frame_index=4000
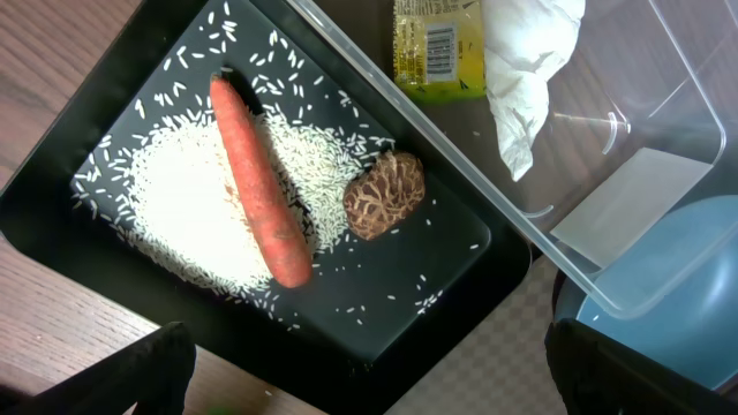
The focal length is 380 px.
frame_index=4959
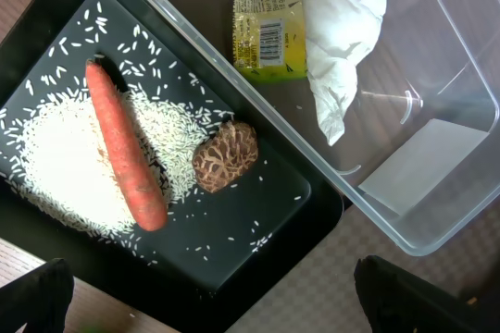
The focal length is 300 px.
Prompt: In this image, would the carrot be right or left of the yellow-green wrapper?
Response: left

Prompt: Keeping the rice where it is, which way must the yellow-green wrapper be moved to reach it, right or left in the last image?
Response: left

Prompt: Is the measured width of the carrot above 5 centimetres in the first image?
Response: no

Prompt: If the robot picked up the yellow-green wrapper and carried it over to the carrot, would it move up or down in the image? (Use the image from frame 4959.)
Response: down

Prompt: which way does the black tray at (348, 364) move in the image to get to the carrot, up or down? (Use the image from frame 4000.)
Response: up

